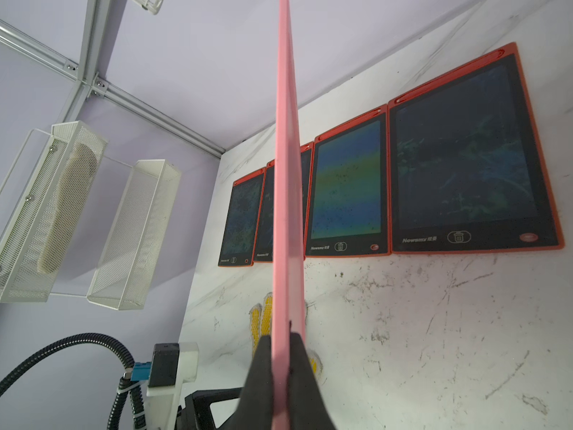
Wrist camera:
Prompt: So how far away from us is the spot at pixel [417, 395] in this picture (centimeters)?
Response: Maybe 25.6 cm.

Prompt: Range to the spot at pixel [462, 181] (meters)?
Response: Around 0.279 m.

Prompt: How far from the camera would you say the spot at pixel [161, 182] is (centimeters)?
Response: It's 55.9 cm away.

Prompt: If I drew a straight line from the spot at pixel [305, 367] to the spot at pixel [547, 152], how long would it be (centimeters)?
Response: The distance is about 31.0 cm.

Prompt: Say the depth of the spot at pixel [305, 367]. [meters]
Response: I'd say 0.076 m.

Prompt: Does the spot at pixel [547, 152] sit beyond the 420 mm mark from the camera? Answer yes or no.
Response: no

